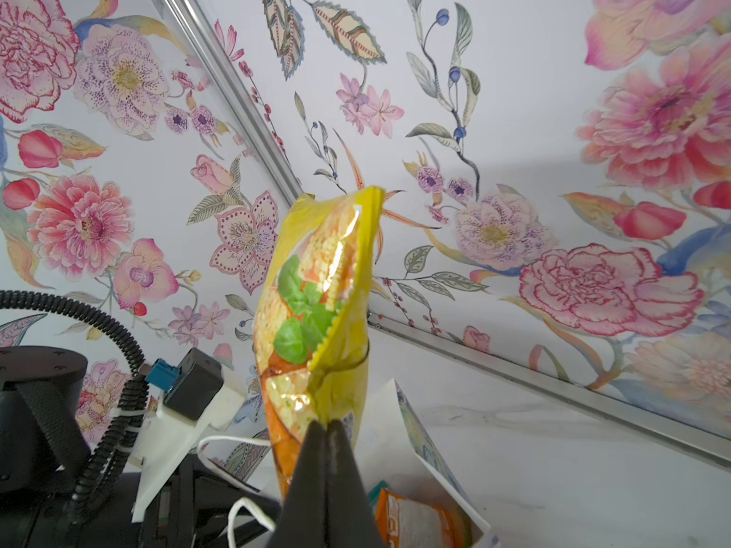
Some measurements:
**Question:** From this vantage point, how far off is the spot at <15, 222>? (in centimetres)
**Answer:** 34.6 cm

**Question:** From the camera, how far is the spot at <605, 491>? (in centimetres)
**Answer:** 41.0 cm

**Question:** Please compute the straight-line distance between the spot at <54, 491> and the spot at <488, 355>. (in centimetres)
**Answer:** 57.5 cm

